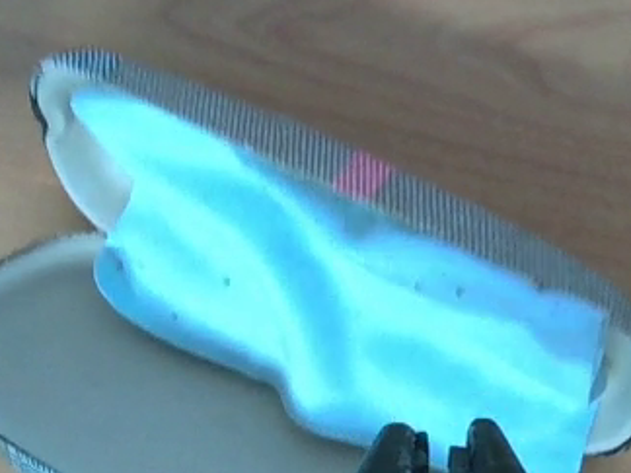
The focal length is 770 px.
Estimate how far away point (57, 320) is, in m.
0.193
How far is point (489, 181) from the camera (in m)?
0.196
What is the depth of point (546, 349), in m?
0.163
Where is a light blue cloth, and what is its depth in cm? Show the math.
Position in the image: (277, 279)
Edges: (120, 218), (588, 429)
Apparent size = sqrt((588 - 120)^2 + (429 - 218)^2) = 513 px
True size: about 12.6 cm
Distance from the camera = focal length * true size / apparent size = 770 * 12.6 / 513 = 18.9 cm
